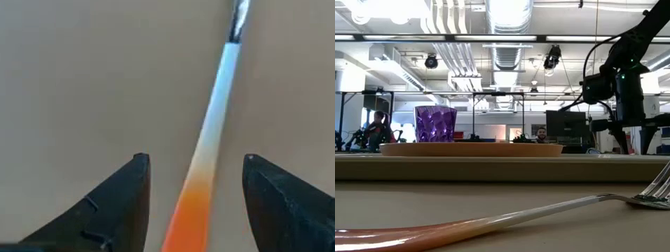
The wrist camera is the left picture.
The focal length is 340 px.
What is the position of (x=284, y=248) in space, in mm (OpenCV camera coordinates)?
(27, 28, 79)

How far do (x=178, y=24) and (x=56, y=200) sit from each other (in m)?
0.082

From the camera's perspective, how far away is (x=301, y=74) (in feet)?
0.417

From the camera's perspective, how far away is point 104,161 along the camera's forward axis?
132 mm

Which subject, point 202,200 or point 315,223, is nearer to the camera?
point 315,223

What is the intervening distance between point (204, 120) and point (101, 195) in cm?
6.4

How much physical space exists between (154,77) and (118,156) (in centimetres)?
3.3

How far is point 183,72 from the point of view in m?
0.123

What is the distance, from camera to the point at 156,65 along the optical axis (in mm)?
121

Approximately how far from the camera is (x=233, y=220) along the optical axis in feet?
0.481

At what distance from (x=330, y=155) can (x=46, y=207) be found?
4.62 inches

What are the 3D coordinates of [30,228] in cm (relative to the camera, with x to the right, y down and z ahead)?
(-5.5, 4.1, 13.7)

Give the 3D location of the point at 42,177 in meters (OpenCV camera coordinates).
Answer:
(-0.048, 0.020, 0.132)

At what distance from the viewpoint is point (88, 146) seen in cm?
12.9

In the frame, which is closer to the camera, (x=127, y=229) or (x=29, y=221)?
(x=127, y=229)

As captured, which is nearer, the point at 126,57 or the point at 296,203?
the point at 296,203

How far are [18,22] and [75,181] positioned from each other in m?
0.061

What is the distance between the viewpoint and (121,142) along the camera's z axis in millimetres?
130

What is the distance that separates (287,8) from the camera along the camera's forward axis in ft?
0.388

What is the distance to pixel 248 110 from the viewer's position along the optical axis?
0.427ft

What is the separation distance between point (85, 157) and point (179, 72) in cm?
4.8
